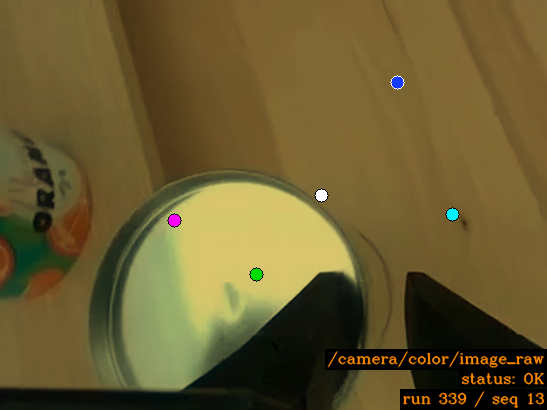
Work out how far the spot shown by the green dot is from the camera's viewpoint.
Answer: About 11.4 cm from the camera.
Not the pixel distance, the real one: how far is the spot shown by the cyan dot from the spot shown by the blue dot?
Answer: ~6.3 cm
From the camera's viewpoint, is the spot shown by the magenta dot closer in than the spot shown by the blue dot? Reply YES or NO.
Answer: YES
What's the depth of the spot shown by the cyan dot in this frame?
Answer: 19.1 cm or so.
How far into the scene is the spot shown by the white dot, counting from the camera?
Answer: Roughly 20.8 cm from the viewpoint.
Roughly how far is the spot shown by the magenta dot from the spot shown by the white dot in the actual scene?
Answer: Close to 9.9 cm.
